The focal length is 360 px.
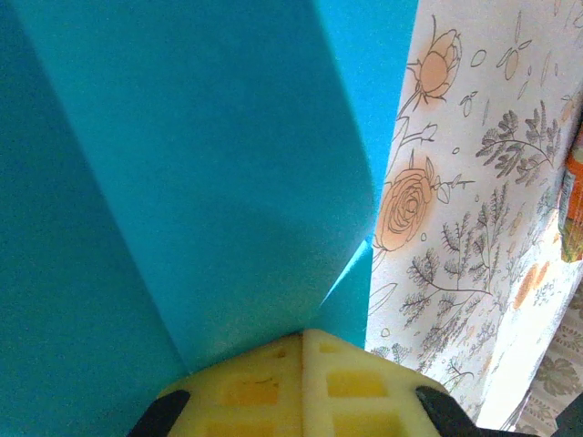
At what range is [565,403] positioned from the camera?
0.582 meters

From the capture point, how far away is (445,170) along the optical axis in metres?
0.114

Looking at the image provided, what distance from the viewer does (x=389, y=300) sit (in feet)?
0.395

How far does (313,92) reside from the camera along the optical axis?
63 mm

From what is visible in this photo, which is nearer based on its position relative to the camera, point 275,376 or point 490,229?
point 275,376

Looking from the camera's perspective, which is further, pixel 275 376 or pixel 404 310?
pixel 404 310

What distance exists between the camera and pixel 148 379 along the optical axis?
6.4 cm

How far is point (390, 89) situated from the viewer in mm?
78

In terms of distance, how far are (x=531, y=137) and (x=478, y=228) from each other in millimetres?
49

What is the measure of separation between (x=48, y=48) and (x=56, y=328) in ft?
0.121

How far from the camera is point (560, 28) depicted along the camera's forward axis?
0.447ft

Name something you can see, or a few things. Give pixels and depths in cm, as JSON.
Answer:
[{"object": "thin teal-blue folded paper sheet", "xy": [182, 182], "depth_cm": 5.3}]

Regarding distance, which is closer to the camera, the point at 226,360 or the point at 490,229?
the point at 226,360

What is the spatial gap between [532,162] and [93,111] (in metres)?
0.192

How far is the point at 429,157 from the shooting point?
105 mm

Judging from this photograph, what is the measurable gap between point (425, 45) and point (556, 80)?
0.357 ft

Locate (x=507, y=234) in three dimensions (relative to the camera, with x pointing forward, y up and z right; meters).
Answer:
(0.187, -0.008, 0.113)

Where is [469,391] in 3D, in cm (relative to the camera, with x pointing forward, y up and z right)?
(26.7, -13.1, 13.3)
